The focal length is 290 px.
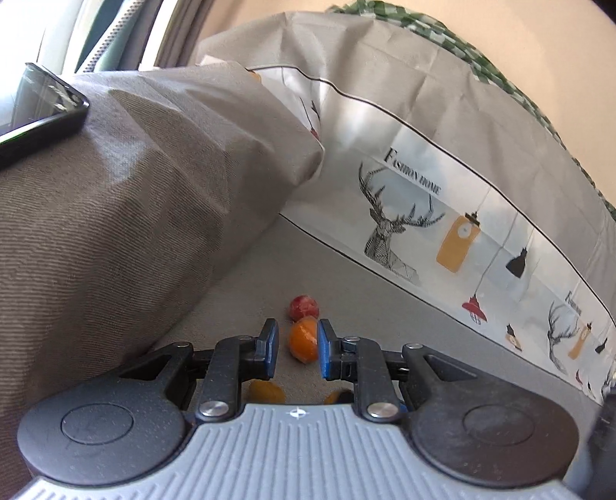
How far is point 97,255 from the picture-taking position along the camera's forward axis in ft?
0.29

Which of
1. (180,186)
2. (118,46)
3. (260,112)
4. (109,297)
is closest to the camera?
(109,297)

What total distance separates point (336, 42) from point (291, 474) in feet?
1.90

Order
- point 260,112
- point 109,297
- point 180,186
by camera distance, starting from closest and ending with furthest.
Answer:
point 109,297 → point 180,186 → point 260,112

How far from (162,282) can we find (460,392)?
148 mm

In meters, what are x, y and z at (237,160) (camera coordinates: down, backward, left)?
(-0.069, -0.194, 0.046)

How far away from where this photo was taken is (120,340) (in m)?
0.12

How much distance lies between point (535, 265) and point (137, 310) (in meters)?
0.73

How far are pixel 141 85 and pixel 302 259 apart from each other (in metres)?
0.29

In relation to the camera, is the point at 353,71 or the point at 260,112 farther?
the point at 353,71

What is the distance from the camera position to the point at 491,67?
45.6cm

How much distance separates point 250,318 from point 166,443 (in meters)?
0.22

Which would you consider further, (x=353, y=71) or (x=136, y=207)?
(x=353, y=71)

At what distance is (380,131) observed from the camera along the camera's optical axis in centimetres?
47.0

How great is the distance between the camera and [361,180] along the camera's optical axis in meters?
0.51

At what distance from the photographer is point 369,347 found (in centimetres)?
10.0

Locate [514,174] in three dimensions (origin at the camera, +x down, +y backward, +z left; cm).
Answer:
(-17.2, -46.0, -44.3)

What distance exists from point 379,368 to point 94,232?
10.9cm

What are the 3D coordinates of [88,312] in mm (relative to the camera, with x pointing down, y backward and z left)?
(23, -92, 87)

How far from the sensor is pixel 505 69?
469 mm

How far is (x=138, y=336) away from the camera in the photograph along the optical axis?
0.14 m

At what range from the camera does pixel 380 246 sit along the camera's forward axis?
0.50 meters

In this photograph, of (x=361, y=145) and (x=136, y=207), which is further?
(x=361, y=145)
